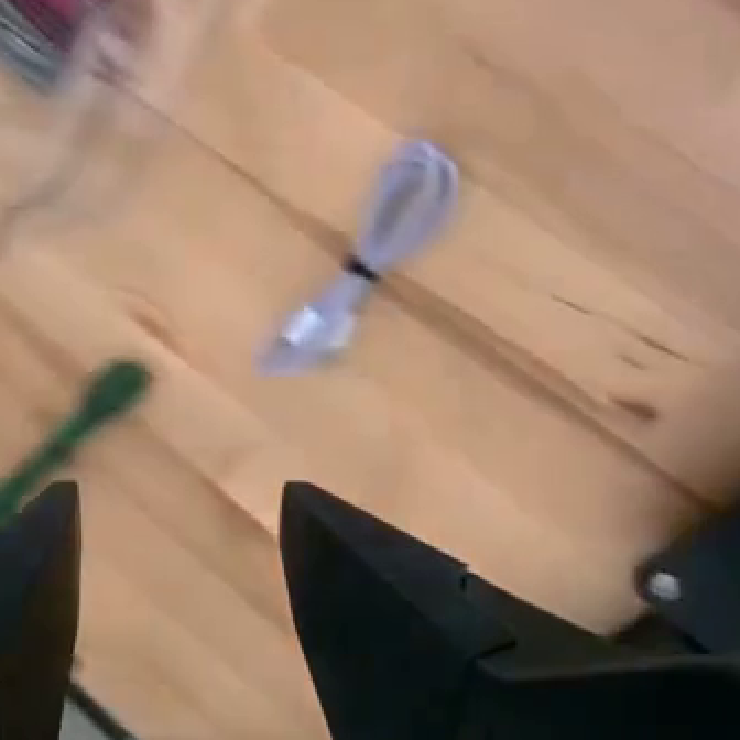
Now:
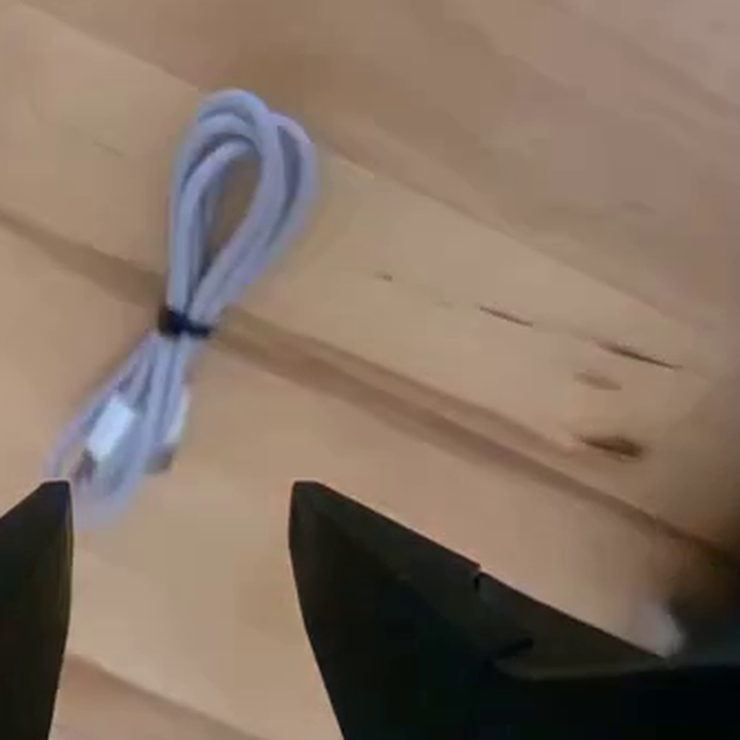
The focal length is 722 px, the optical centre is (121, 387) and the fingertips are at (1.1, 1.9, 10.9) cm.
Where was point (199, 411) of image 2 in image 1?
[360, 334]
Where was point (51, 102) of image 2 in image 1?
[312, 132]
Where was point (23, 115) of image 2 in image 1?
[293, 136]
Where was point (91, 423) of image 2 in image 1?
[289, 321]
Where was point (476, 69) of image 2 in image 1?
[566, 142]
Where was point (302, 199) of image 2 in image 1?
[446, 205]
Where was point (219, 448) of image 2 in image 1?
[368, 364]
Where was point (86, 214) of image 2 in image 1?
[317, 198]
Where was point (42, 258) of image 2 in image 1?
[284, 221]
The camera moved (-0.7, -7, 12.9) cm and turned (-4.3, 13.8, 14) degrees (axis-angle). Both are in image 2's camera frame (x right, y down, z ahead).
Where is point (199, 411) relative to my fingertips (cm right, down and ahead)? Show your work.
Match in image 1: (360, 334)
Lens distortion: small
Without the rotation = (360, 334) rotated by (4.3, -13.8, -14) degrees = (156, 249)
Parallax in y = 249 − 411 = -162 px
Pixels from centre = 249 − 387 = -138 px
Depth = (focal length × move down − pixels from centre × move ahead) / parallax = (722 × (-7) − (-138) × 12.9) / (-162) = (-5054 − (-1780.2)) / (-162) = -3273.8 / (-162) = 20.2 cm
Right of the camera = (x − centre x) × depth / focal length = (199 − 121) × 20.2 / 722 = 2.2 cm
Down from the camera = (y − centre y) × depth / focal length = (411 − 387) × 20.2 / 722 = 0.7 cm
From the fingertips = (right, down, depth) − fingertips = (2.2, 0.7, 20.2) − (1.1, 1.9, 10.9) = (1.1, -1.2, 9.3) cm
Between the fingers? no
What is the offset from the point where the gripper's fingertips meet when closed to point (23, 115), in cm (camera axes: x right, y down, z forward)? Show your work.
Match in image 1: (293, 136)
Lens distortion: small
Without the rotation = (293, 136) rotated by (4.3, -13.8, -14) degrees = (47, 65)
Parallax in y = 65 − 115 = -50 px
Pixels from centre = 65 − 387 = -322 px
Depth = (focal length × move down − pixels from centre × move ahead) / parallax = (722 × (-7) − (-322) × 12.9) / (-50) = (-5054 − (-4153.8)) / (-50) = -900.2 / (-50) = 18.0 cm
Right of the camera = (x − centre x) × depth / focal length = (23 − 121) × 18.0 / 722 = -2.4 cm
Down from the camera = (y − centre y) × depth / focal length = (115 − 387) × 18.0 / 722 = -6.8 cm
From the fingertips = (right, down, depth) − fingertips = (-2.4, -6.8, 18.0) − (1.1, 1.9, 10.9) = (-3.5, -8.7, 7.1) cm
Between the fingers? no
